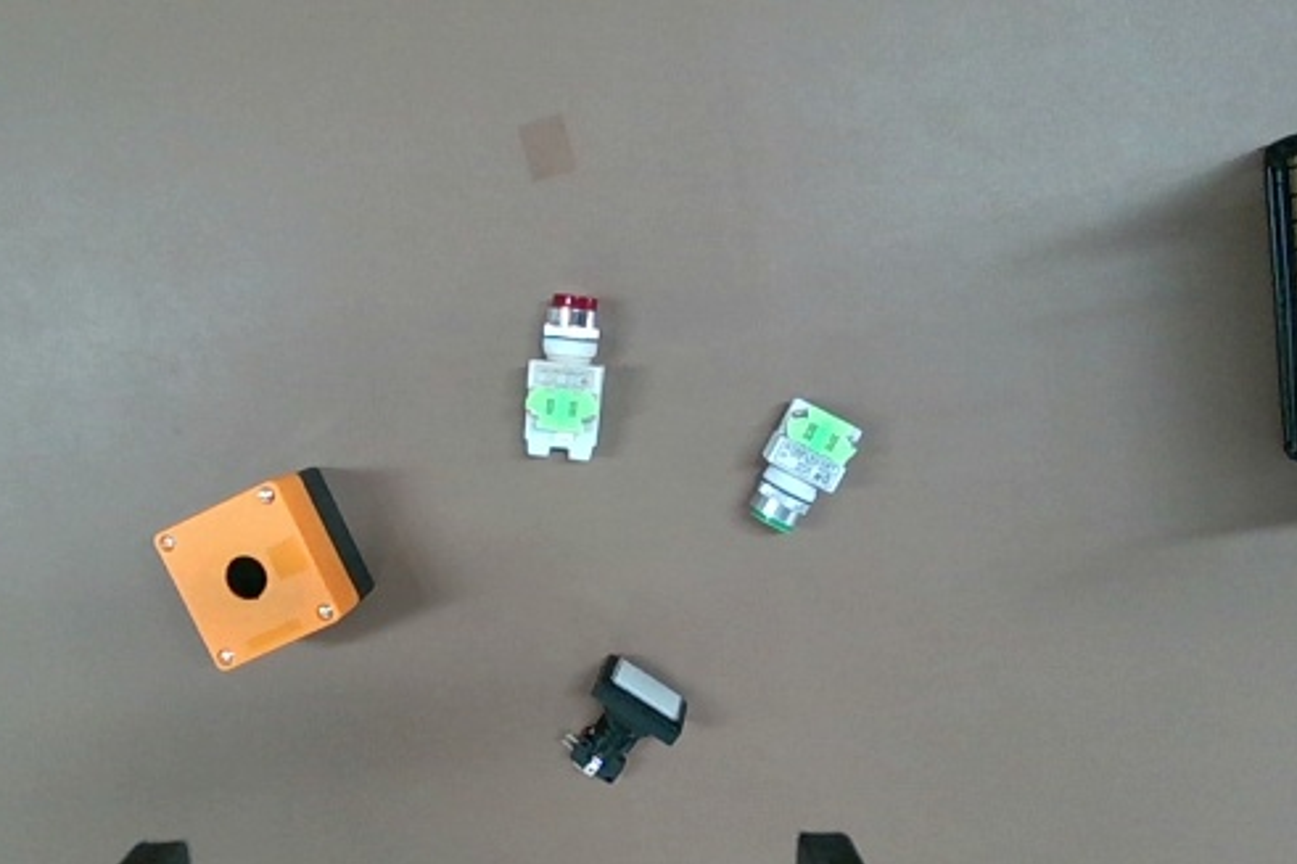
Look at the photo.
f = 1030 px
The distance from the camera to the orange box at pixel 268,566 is 19.9 in.
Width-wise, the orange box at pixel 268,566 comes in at 3.5 in.
